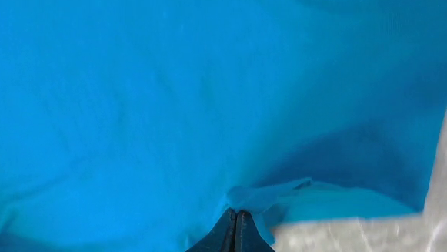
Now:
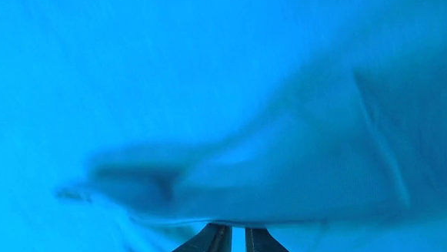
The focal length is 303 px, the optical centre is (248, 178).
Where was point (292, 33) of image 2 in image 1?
out of view
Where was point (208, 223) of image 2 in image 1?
on the gripper
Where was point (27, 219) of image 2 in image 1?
out of view
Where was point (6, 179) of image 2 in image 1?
out of view
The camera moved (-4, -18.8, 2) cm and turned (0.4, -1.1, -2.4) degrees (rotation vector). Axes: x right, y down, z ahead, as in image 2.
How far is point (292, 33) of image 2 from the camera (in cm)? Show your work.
Match in image 1: out of view, so can't triangulate
Depth ≈ 12.2 cm
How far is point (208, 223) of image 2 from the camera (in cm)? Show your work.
Match in image 1: it moves with the camera, so can't triangulate
Depth ≈ 12.0 cm
